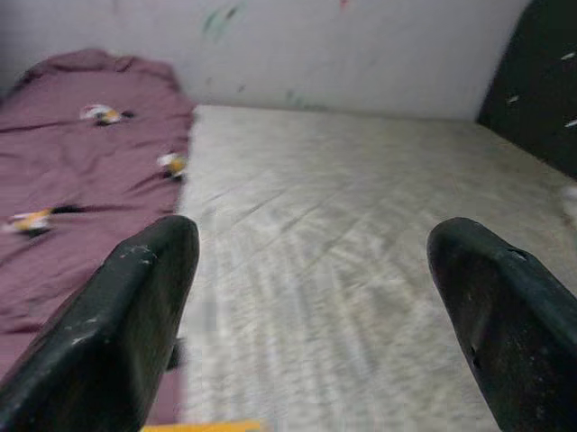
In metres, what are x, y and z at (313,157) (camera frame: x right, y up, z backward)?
(0.060, 0.163, -1.006)

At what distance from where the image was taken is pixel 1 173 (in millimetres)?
701

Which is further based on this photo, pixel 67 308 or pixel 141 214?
pixel 141 214

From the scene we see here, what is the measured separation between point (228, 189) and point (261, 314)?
35.5 centimetres

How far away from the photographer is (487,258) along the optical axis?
0.247ft

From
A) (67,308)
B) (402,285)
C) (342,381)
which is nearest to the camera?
(67,308)

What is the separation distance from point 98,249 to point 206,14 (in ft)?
2.866

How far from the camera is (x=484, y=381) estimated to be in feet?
0.252

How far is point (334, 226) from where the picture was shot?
2.482 ft

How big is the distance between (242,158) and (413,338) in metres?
0.603

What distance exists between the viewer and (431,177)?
1020 mm

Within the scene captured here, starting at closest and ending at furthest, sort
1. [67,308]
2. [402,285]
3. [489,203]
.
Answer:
1. [67,308]
2. [402,285]
3. [489,203]

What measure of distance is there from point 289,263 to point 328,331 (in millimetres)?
151

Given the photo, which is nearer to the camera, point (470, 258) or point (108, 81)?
point (470, 258)

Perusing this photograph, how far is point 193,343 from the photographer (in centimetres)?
48.4

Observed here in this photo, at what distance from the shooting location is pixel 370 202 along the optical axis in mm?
857

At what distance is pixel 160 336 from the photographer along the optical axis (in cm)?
7.7

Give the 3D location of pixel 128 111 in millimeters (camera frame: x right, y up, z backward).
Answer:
(-439, 287, -983)

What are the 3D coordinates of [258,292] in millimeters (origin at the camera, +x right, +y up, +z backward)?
(-52, -118, -578)

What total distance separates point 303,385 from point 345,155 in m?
0.728

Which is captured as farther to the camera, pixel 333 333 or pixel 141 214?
pixel 141 214

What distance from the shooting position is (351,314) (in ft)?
1.856

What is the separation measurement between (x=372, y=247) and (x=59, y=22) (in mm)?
1063
